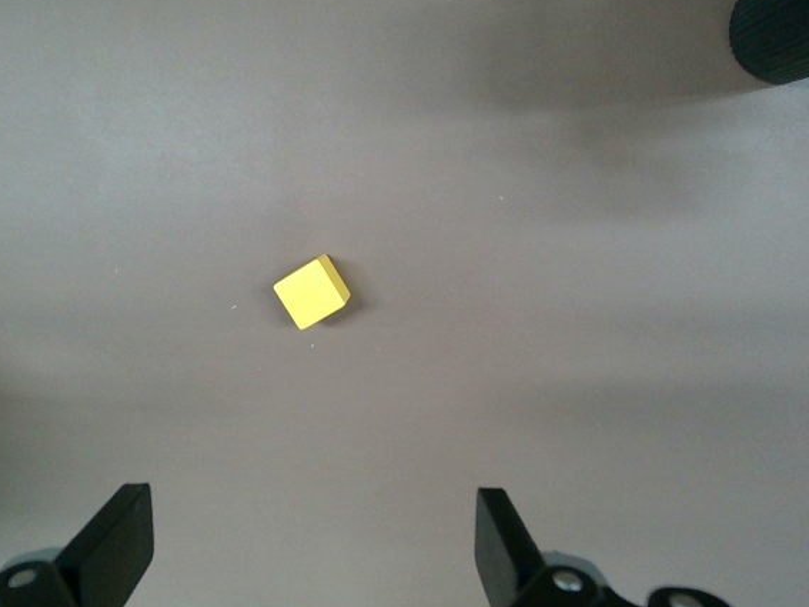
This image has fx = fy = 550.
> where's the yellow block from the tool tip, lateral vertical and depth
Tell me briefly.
Move the gripper 0.024 m left, 0.029 m up and 0.339 m forward.
